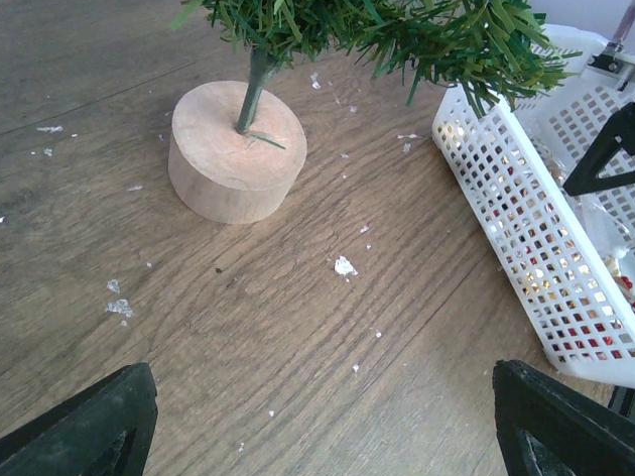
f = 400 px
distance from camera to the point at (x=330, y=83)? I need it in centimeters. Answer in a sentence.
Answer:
The point at (x=330, y=83) sits about 40.4 centimetres away.
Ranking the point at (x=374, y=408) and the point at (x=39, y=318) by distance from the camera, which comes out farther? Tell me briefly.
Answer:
The point at (x=374, y=408), by depth.
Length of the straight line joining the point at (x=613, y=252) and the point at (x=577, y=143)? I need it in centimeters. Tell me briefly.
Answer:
Approximately 13.7 centimetres.
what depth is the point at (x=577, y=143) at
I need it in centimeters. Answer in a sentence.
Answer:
The depth is 47.6 centimetres.
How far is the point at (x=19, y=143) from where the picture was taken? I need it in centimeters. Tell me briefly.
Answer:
26.5 centimetres from the camera.
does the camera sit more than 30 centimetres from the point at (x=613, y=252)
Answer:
yes
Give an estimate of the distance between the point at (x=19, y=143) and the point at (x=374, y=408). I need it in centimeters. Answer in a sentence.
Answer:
They're about 30.3 centimetres apart.
